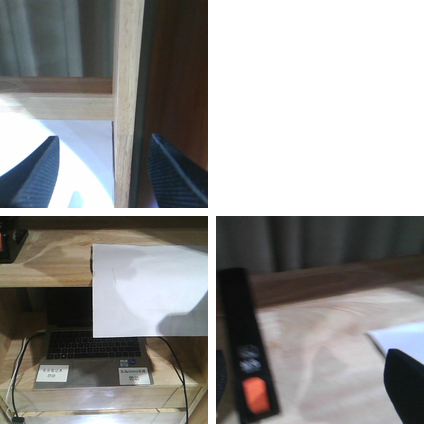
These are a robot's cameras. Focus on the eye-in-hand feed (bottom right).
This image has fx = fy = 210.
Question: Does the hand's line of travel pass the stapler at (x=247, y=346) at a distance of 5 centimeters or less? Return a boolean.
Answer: false

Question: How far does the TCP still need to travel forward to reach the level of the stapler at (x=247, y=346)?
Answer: approximately 7.2 centimeters

